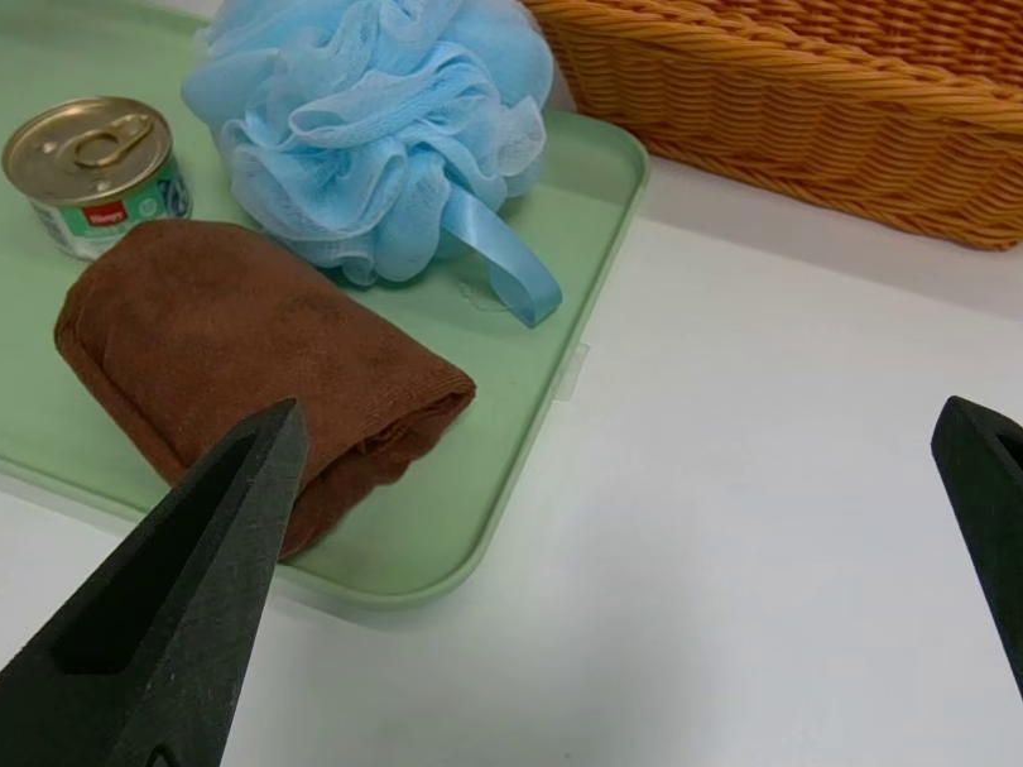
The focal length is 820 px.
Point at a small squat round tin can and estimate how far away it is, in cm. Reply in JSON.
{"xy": [87, 159], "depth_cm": 33.2}
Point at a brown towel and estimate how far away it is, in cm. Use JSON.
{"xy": [211, 330], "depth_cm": 25.8}
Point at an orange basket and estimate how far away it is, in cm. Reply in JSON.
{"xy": [940, 115], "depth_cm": 30.8}
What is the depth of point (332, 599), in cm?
27.4
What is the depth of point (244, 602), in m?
0.095
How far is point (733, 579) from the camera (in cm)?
28.5
